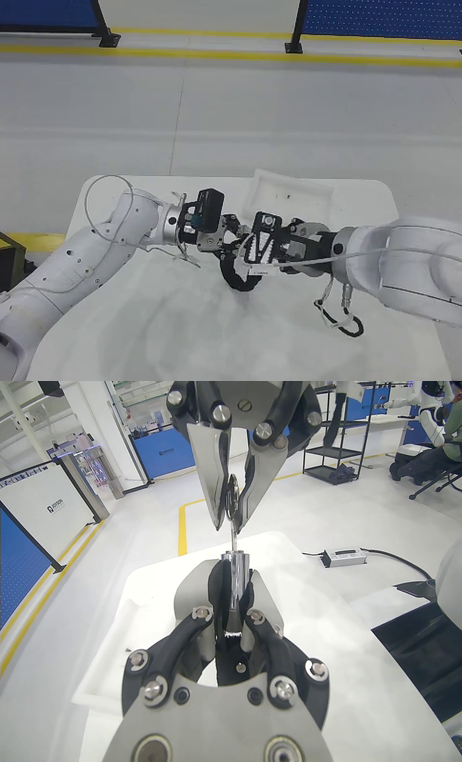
### how far is it the lock at x=236, y=586 to the key at x=232, y=503
Estimated: 5.1 cm.

### So how far is the spot at pixel x=337, y=632 from the spot at pixel x=93, y=459?
They're about 524.8 cm apart.

### Measure how much further back the spot at pixel x=265, y=518 is relative to the key at x=232, y=503.
The spot at pixel x=265, y=518 is 191.4 cm farther back.

### How far does the camera sit from the spot at pixel x=287, y=595?
Close to 43.2 cm.

### Say how far the spot at pixel x=265, y=518 is from the spot at pixel x=99, y=494.
Best guess: 450.8 cm.

### Which object lies further away from the lens, the spot at pixel x=99, y=494 or the lock at x=236, y=586?
I'd go with the spot at pixel x=99, y=494.

### From the camera, how far is the spot at pixel x=42, y=502?
Estimated at 214.3 cm.

